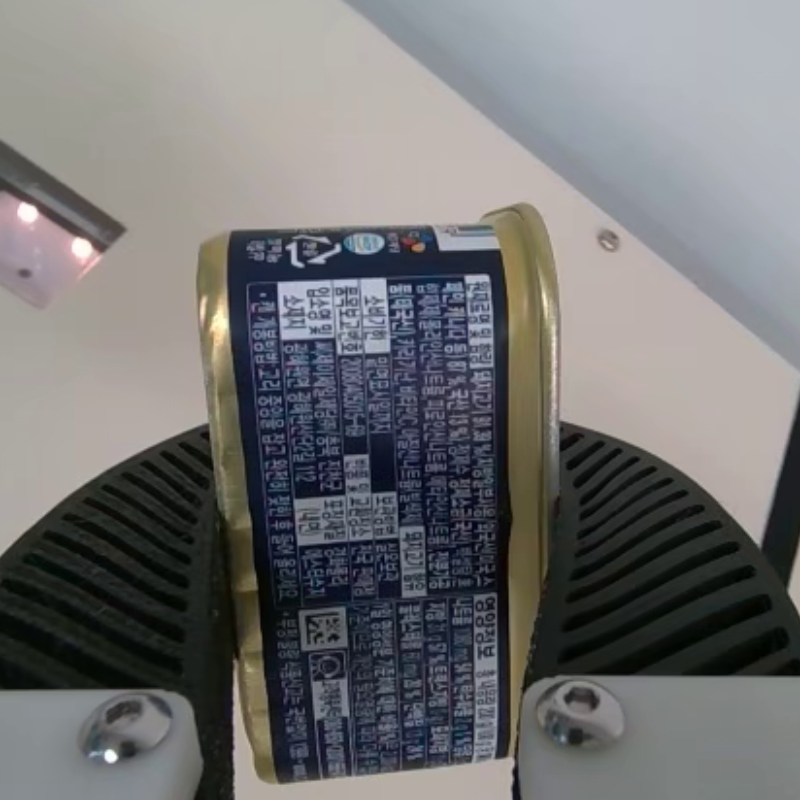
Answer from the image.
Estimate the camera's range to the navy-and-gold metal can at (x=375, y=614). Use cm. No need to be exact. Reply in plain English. Measured from the camera, the navy-and-gold metal can at (x=375, y=614) is 10cm away.
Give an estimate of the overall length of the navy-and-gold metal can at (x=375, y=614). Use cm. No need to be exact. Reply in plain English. Along its longest axis, the navy-and-gold metal can at (x=375, y=614) measures 8cm.
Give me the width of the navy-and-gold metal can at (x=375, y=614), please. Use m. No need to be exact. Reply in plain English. The navy-and-gold metal can at (x=375, y=614) is approximately 0.04m in width.
